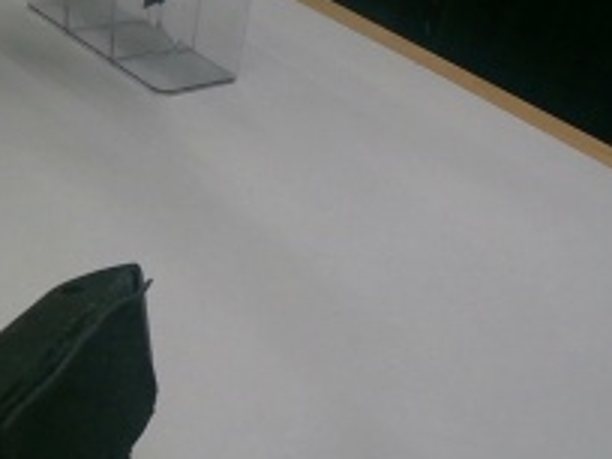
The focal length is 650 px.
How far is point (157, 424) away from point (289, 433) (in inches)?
1.54

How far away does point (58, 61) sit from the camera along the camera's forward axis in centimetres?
36.3

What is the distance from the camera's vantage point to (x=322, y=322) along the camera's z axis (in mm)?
244

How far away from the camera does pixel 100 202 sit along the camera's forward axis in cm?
27.3

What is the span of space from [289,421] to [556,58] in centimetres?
166.7

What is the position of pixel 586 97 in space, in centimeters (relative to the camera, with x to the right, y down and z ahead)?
(72.8, -34.3, 164.0)

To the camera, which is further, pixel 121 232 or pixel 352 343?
pixel 121 232

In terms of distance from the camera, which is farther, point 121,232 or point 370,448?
point 121,232

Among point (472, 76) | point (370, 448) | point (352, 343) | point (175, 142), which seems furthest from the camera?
point (472, 76)

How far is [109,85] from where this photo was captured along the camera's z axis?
0.357 m

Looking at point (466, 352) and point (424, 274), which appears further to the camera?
point (424, 274)

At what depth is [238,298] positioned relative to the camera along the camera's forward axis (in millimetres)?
244

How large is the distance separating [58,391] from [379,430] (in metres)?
0.155

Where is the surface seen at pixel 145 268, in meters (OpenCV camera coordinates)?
(-0.058, 0.015, 0.246)

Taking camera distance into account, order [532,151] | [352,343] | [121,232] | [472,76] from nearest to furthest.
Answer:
[352,343], [121,232], [532,151], [472,76]

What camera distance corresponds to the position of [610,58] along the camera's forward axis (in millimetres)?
1573

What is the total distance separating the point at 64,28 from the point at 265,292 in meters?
0.235

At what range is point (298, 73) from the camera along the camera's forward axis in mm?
431

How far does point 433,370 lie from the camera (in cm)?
23.6

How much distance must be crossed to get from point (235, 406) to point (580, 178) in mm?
294

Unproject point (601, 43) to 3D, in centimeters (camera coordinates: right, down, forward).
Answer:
(73.7, -46.5, 157.6)

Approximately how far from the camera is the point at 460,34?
1616 mm

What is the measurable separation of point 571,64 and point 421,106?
1.386 meters
